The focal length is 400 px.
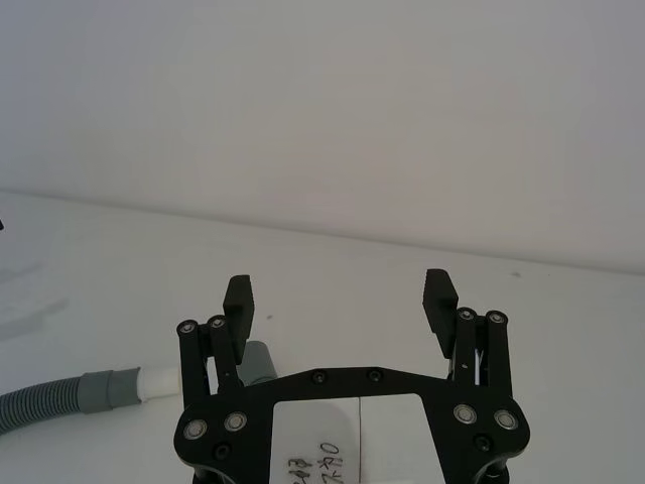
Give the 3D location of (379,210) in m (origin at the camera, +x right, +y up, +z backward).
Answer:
(0.072, 0.040, -0.495)

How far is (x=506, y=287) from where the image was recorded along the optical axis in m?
0.446

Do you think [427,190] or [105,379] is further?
[427,190]

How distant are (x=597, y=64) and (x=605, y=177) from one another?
11.8 cm

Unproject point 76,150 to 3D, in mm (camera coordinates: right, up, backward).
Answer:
(-328, 122, -524)

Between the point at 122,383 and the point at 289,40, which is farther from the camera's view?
the point at 289,40

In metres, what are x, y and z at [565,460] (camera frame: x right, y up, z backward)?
(0.174, -0.155, -0.280)

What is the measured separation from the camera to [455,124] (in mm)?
418

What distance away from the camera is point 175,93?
46.2cm

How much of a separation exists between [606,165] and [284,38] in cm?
35.5

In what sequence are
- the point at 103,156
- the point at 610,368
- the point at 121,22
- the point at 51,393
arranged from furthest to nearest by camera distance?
the point at 103,156
the point at 121,22
the point at 610,368
the point at 51,393

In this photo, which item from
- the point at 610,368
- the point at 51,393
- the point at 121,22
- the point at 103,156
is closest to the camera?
the point at 51,393

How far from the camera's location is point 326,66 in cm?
41.0

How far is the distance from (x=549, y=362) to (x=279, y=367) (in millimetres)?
244

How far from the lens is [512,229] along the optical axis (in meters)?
0.470

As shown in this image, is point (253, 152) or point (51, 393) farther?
point (253, 152)

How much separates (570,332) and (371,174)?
0.266m

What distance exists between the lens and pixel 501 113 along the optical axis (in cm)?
40.2

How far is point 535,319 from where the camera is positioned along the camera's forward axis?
40.4 cm

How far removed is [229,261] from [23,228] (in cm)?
27.9

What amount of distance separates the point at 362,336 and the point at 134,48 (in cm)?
39.7

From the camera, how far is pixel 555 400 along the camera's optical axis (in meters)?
0.322

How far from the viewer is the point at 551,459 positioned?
0.281 meters
